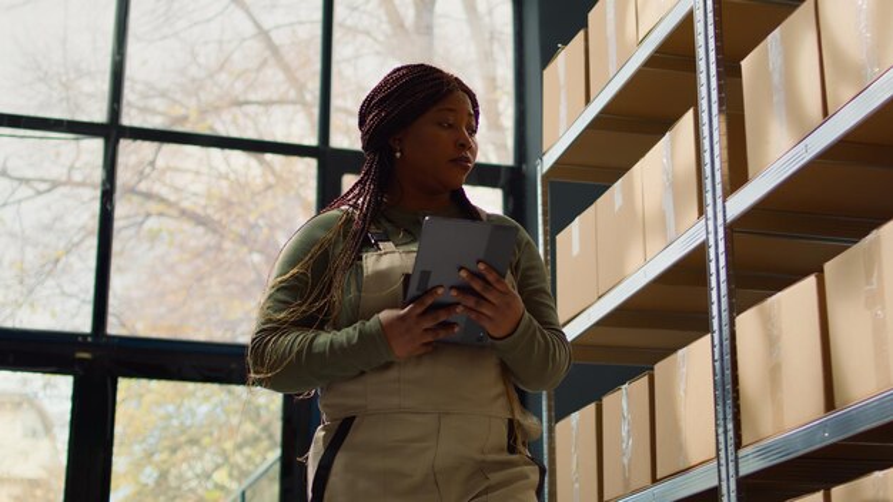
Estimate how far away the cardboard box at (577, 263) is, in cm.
353.5
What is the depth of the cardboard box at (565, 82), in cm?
378.1
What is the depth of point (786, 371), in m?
2.398
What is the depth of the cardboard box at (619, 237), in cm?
325.4
